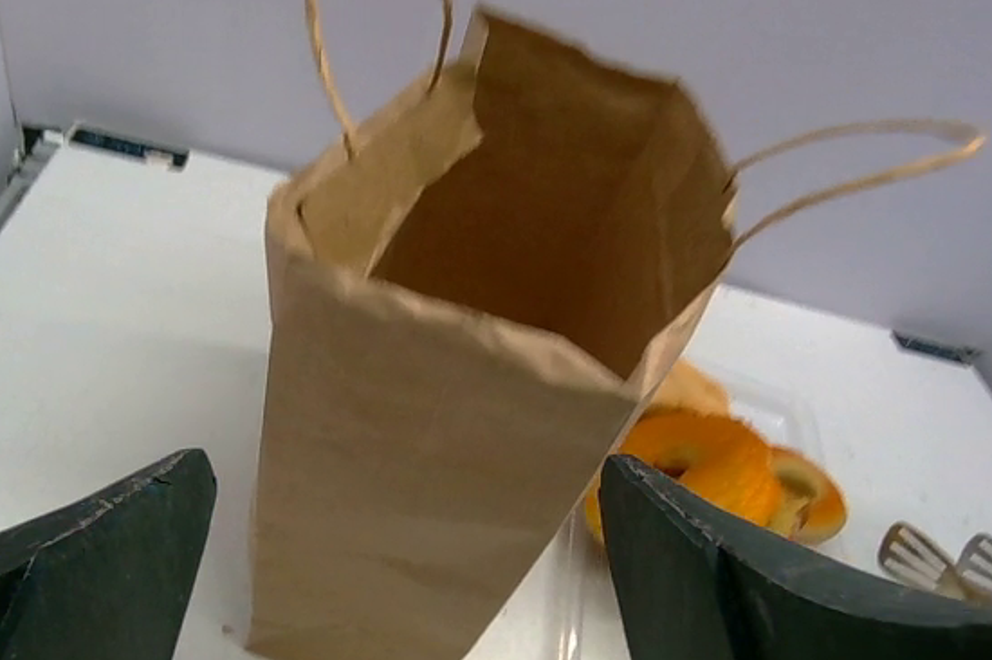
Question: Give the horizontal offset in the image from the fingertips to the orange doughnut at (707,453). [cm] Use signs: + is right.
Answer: 20.2

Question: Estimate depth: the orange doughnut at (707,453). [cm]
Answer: 50.1

